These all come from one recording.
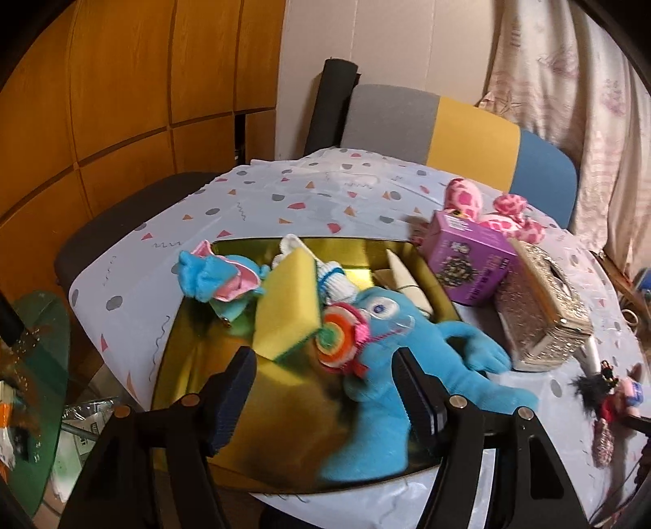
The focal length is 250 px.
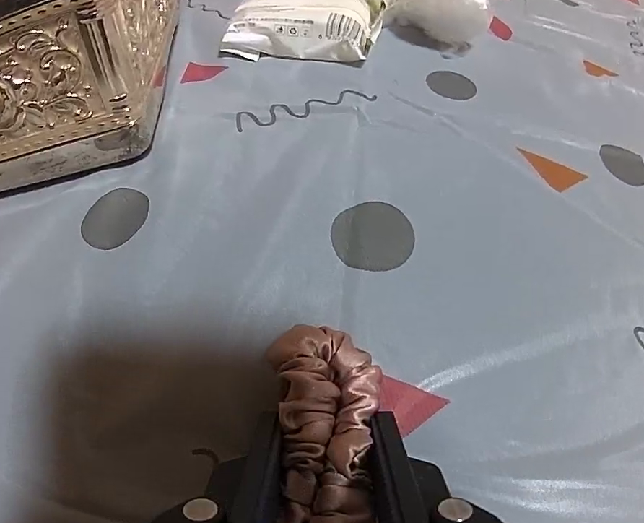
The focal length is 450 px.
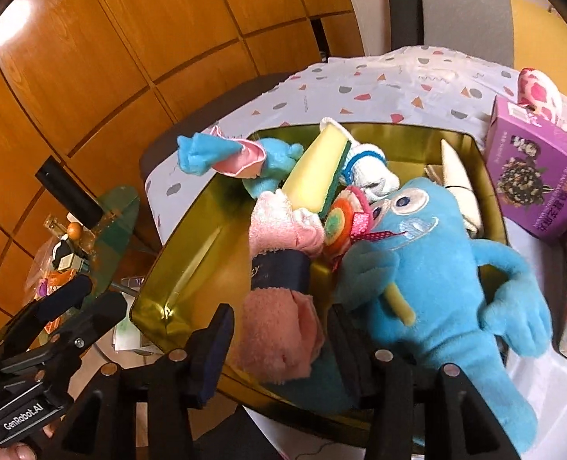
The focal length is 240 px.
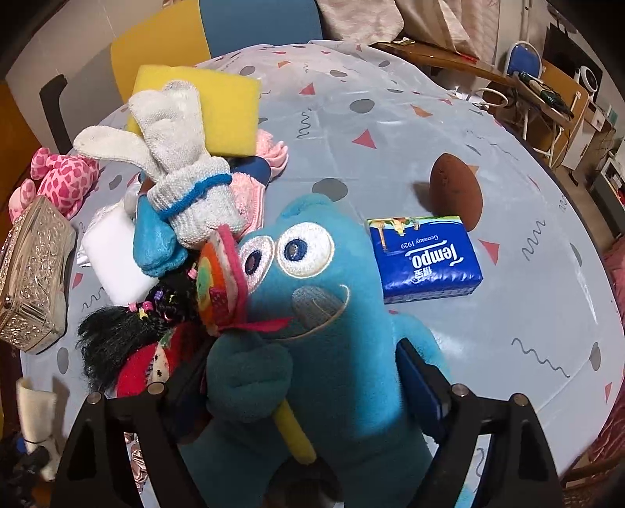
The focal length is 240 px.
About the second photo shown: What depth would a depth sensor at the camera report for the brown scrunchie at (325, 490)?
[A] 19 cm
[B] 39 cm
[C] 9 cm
[C] 9 cm
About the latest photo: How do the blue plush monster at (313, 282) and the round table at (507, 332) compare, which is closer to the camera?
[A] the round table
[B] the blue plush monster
[B] the blue plush monster
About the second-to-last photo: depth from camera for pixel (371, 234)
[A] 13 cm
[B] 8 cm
[A] 13 cm
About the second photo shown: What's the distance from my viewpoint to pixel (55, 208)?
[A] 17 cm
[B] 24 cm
[A] 17 cm
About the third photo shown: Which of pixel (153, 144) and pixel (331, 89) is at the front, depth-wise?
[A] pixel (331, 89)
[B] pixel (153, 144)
[A] pixel (331, 89)
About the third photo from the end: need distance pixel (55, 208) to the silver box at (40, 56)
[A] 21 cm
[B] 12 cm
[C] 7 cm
[C] 7 cm
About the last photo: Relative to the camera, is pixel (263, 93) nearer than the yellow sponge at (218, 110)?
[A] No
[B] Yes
[A] No
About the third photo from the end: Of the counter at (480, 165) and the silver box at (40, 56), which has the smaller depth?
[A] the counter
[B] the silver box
[B] the silver box
